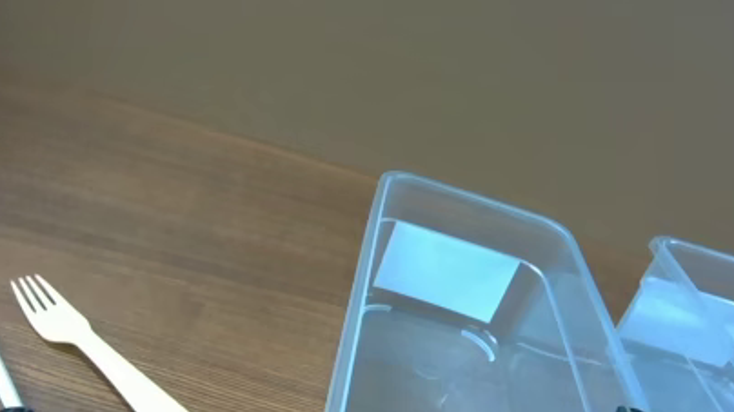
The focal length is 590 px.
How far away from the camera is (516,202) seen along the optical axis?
0.645m

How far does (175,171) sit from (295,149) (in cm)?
14.9

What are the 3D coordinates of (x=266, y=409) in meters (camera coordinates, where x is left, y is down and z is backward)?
(0.056, 0.112, -0.316)

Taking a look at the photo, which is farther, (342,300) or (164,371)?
(342,300)

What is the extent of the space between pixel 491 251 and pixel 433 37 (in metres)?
0.250

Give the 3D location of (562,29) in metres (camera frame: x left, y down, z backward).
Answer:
(-0.179, -0.162, -0.563)

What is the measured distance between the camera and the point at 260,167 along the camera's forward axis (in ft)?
1.877

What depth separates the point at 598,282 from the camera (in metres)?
0.575

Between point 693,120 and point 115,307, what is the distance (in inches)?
21.66

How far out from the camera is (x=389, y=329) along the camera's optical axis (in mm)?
412

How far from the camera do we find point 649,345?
0.455m

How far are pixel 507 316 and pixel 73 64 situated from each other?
498 millimetres

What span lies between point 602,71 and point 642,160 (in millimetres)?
106

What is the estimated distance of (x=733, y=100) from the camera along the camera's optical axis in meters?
0.585

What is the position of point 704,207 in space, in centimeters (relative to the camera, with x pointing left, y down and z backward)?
(-34.9, 0.3, -63.6)

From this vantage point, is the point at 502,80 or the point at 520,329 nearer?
the point at 520,329

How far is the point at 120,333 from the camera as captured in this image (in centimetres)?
33.1

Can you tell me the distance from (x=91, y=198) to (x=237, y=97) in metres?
0.212

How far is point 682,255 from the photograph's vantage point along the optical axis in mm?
436

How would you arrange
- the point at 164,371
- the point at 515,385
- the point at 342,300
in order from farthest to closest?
the point at 342,300 → the point at 515,385 → the point at 164,371

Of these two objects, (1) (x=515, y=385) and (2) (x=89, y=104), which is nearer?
(1) (x=515, y=385)

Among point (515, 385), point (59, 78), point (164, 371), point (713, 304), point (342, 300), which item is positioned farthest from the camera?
point (59, 78)

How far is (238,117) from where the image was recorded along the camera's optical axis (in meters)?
0.617
